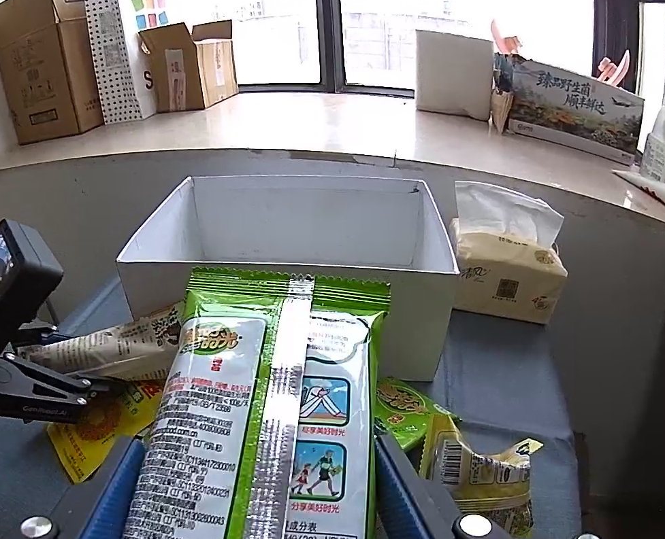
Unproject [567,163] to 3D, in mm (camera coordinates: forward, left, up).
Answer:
(623, -407, 193)

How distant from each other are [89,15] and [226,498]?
1007 mm

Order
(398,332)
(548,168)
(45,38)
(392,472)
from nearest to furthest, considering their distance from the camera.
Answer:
(392,472) → (398,332) → (548,168) → (45,38)

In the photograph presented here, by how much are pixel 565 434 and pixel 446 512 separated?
32.8cm

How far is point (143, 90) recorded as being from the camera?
82.6 cm

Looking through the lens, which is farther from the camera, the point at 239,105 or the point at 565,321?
the point at 239,105

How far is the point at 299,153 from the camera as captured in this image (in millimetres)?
559

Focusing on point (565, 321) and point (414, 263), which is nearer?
point (414, 263)

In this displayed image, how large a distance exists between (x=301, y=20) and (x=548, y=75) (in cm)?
62.4

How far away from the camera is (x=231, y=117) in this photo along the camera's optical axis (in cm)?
76.0

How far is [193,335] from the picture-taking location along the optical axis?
0.13m

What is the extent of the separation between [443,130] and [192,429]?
0.71m

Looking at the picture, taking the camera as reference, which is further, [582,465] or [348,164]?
[582,465]

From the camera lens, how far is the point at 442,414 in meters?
0.26

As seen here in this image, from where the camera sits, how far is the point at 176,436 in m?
0.10

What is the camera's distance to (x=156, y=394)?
32.3 centimetres

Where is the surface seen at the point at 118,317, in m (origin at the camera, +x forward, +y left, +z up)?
(0.446, 0.251, -0.052)

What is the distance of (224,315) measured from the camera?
13.8 cm

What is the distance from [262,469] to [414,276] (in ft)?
0.80

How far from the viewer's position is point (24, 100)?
751 millimetres

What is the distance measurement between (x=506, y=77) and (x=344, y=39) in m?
0.45

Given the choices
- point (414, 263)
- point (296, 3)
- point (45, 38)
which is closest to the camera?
point (414, 263)

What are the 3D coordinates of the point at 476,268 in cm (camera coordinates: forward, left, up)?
(44.0, -15.8, 0.5)
